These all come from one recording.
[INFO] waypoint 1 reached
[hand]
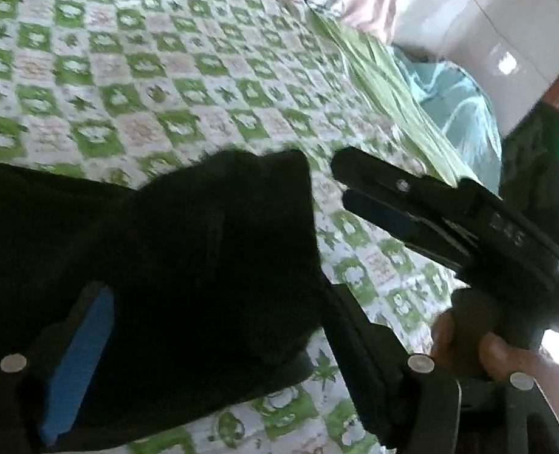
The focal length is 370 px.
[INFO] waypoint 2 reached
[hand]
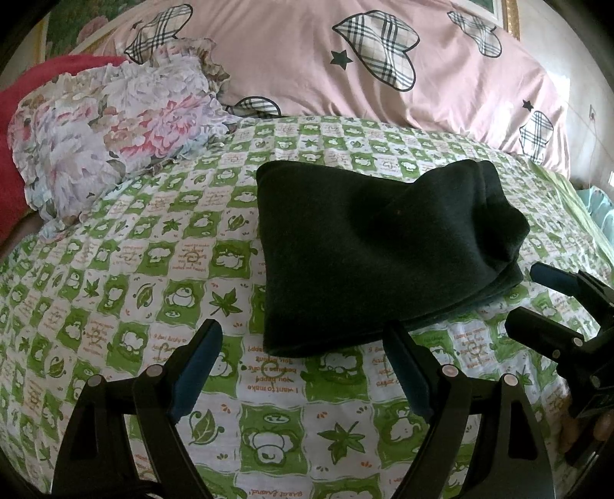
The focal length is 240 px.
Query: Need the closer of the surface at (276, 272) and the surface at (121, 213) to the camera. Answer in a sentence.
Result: For the surface at (276, 272) versus the surface at (121, 213), closer to the camera is the surface at (276, 272).
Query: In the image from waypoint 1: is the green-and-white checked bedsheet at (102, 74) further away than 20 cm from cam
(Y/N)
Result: Y
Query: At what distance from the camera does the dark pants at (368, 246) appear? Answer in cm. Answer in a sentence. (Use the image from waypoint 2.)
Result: Along the camera's viewing axis, the dark pants at (368, 246) are 14.5 cm out.
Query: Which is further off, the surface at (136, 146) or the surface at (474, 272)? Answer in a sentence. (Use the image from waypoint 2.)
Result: Of the surface at (136, 146) and the surface at (474, 272), the one farther from the camera is the surface at (136, 146).
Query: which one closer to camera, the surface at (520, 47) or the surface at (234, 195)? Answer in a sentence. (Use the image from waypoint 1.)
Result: Weighing the surface at (520, 47) against the surface at (234, 195) for camera distance, the nearer is the surface at (234, 195).
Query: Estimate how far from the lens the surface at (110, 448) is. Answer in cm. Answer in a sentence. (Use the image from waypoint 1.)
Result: Looking through the camera, the surface at (110, 448) is about 15.3 cm away.
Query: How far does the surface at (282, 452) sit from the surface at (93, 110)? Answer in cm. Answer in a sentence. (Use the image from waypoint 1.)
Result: Between the surface at (93, 110) and the surface at (282, 452), the distance is 30.4 cm.
